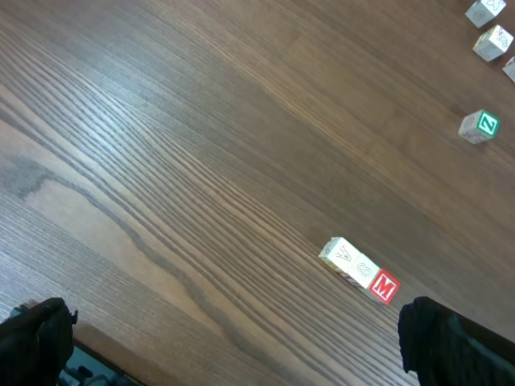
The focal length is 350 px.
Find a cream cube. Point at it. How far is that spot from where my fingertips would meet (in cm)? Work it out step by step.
Where the fingertips would meet: pixel (237, 316), depth: about 9.5 cm
Cream cube: pixel (494, 42), depth: about 48.3 cm
Ahead = object depth - fingertip depth = 48.3 - 9.5 = 38.8 cm
Right of the fingertips: about 35.6 cm
Down from the fingertips: about -24.6 cm
Distance = sqrt(ahead^2 + right^2 + down^2) = sqrt(38.8^2 + 35.6^2 + (-24.6)^2) = 58.1 cm
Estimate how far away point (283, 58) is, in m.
0.448
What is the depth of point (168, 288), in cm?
38.3
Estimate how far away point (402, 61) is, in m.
0.482
